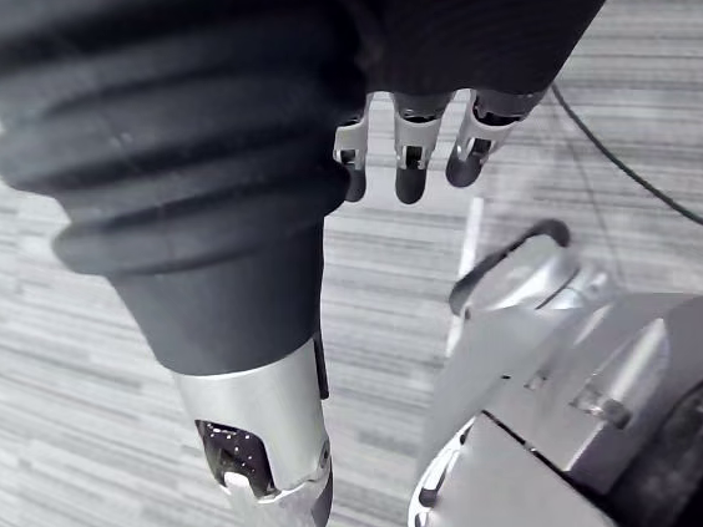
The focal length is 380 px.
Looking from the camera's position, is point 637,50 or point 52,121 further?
point 637,50

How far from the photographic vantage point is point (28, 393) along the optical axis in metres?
0.911

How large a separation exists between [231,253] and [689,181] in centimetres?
67.3

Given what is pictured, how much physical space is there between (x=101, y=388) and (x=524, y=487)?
975 millimetres

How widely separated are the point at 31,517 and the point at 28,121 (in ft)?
4.313

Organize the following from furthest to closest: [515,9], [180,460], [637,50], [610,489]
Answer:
[180,460] → [637,50] → [610,489] → [515,9]

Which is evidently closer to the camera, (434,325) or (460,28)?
(460,28)

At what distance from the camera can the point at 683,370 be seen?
106 mm

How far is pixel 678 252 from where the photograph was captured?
20.66 inches

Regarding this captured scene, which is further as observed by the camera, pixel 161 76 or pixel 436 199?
pixel 436 199

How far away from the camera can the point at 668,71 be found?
534 mm

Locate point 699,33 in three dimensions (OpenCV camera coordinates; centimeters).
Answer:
(46.4, -30.7, 52.4)

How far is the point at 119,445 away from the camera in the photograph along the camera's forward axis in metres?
0.820

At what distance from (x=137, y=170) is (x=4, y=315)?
124.9 cm

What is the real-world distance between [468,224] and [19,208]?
3.481ft

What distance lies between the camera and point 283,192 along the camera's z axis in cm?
5.3

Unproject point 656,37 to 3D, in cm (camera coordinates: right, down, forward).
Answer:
(41.5, -30.7, 54.0)

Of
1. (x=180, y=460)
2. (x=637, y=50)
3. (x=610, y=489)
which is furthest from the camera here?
(x=180, y=460)

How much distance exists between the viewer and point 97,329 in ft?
2.780

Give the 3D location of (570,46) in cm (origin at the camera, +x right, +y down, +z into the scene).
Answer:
(4.7, -4.7, 8.6)

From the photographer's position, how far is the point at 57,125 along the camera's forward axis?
0.141 ft

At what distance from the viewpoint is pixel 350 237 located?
664 millimetres
